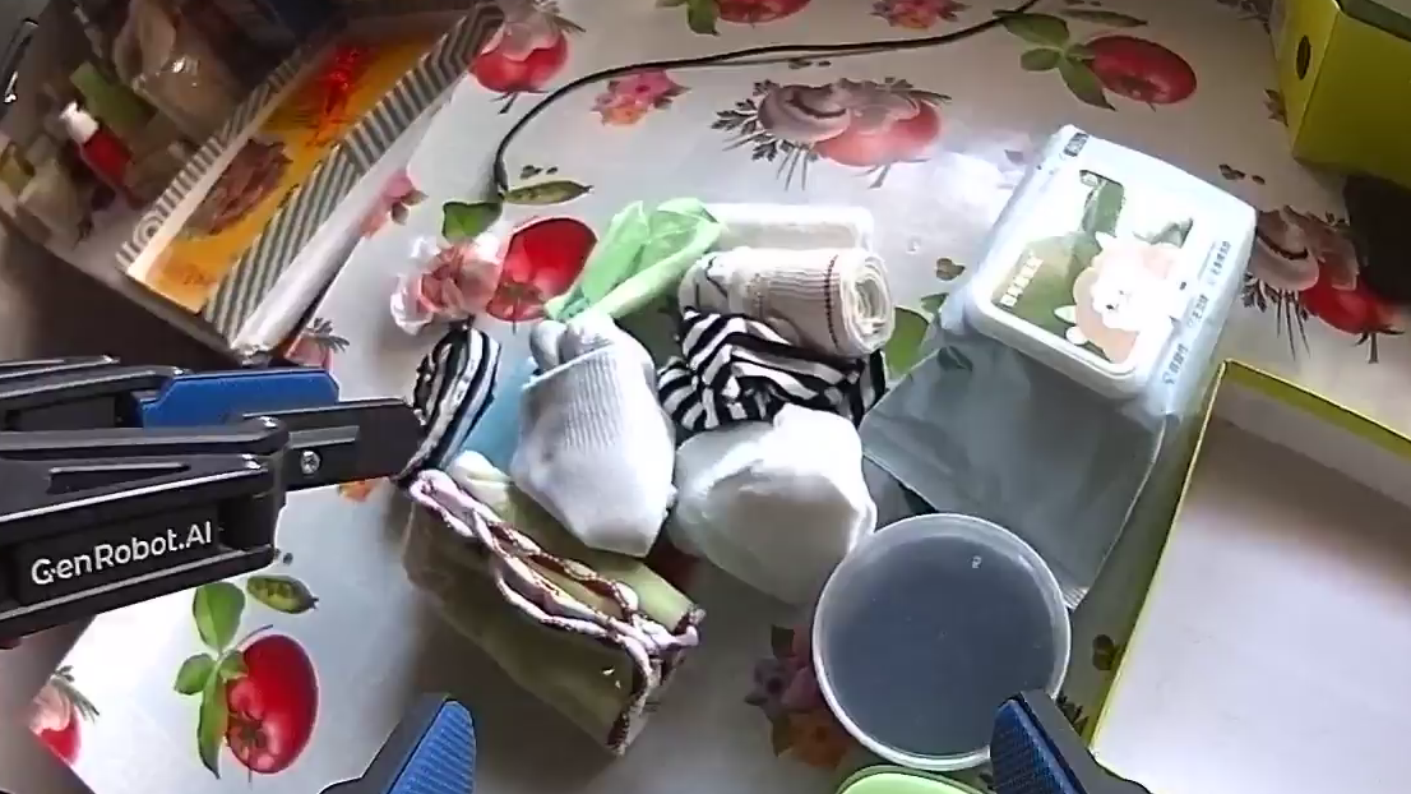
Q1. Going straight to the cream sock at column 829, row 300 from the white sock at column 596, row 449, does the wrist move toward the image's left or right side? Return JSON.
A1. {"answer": "right"}

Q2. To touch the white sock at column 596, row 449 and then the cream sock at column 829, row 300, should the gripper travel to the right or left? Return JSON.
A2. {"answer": "right"}

